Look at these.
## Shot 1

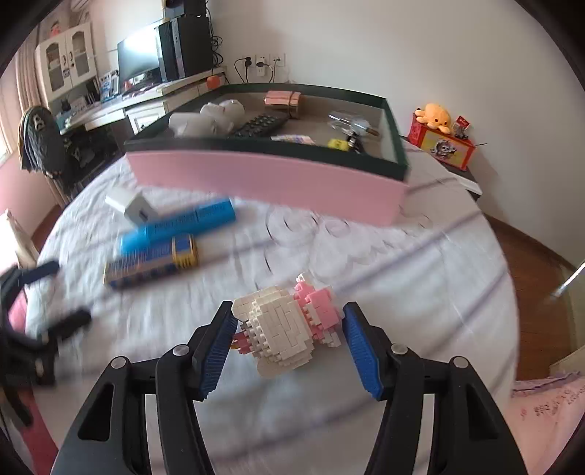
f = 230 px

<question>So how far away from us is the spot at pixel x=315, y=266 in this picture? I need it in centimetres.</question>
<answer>15.0 cm</answer>
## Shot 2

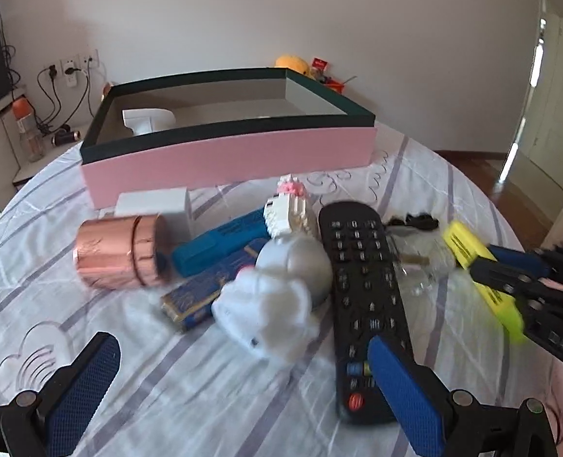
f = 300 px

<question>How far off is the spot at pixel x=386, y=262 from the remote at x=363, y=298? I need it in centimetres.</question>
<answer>3.1 cm</answer>
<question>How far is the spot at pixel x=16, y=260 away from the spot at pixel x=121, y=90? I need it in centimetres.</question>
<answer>29.6 cm</answer>
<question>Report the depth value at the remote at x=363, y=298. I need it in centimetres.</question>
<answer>16.2 cm</answer>
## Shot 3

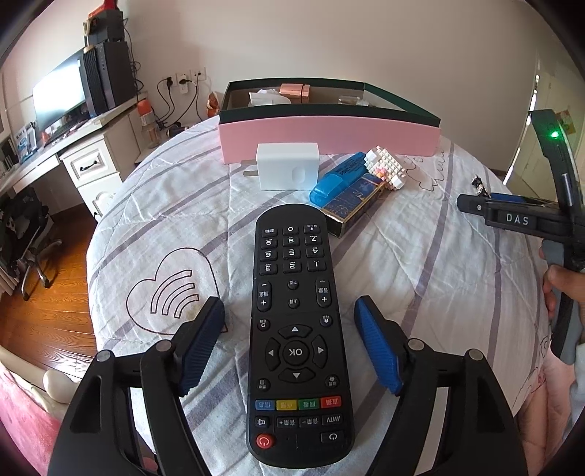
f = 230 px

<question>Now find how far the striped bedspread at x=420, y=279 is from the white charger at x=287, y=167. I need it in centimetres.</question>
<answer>12.6 cm</answer>
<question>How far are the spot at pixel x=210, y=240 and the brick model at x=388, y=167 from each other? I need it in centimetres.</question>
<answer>15.6 cm</answer>
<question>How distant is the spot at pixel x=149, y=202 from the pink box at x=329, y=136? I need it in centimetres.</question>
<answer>19.2 cm</answer>
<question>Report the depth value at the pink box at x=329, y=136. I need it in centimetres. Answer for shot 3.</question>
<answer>22.0 cm</answer>
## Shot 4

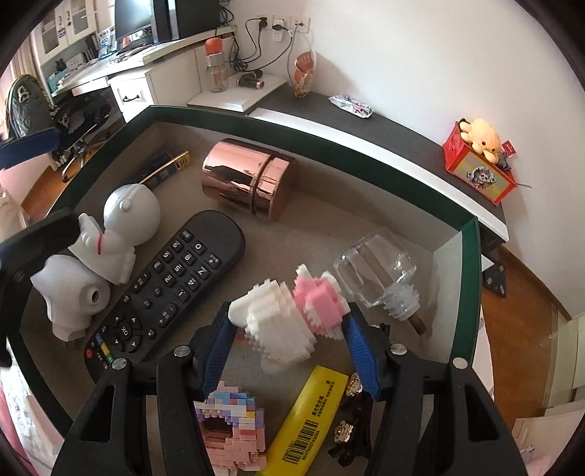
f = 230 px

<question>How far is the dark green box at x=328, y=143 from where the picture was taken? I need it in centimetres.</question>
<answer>12.5 cm</answer>
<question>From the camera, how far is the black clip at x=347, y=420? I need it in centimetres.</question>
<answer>9.6 cm</answer>
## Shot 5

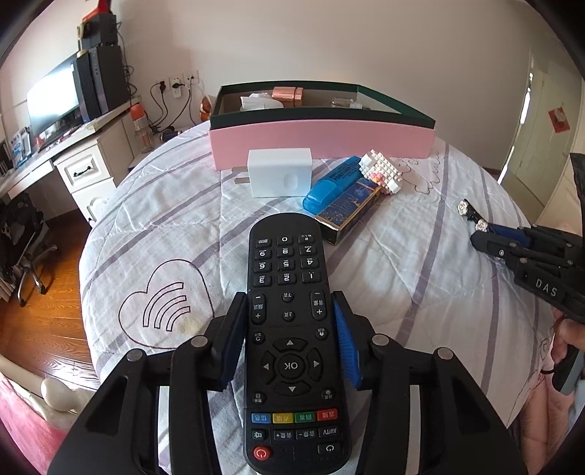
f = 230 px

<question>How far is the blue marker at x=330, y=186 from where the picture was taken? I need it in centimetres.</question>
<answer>17.2 cm</answer>
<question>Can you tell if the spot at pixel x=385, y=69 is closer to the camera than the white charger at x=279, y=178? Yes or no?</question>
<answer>No</answer>
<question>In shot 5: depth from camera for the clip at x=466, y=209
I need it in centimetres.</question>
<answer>16.5 cm</answer>
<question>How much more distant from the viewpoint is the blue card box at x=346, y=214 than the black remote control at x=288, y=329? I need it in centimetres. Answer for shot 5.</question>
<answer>5.1 cm</answer>
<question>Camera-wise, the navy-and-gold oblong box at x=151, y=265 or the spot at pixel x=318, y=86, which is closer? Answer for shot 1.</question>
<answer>The navy-and-gold oblong box at x=151, y=265</answer>
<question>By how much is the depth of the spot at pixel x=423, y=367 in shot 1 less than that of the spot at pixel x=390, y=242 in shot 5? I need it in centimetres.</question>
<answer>8.8 cm</answer>
